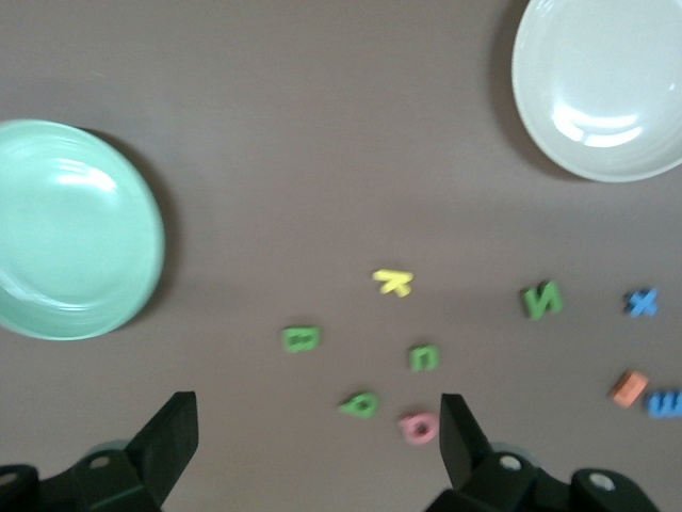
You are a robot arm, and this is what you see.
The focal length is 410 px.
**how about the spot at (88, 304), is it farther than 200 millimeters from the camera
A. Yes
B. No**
A. Yes

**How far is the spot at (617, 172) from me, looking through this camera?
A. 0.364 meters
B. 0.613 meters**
A. 0.364 meters

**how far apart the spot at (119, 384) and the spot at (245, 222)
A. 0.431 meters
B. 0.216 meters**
B. 0.216 meters

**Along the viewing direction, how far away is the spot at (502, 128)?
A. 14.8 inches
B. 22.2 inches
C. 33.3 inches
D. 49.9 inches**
A. 14.8 inches

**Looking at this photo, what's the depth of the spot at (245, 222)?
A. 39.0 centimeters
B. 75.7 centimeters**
A. 39.0 centimeters

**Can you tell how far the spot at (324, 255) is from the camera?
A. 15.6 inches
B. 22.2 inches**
A. 15.6 inches

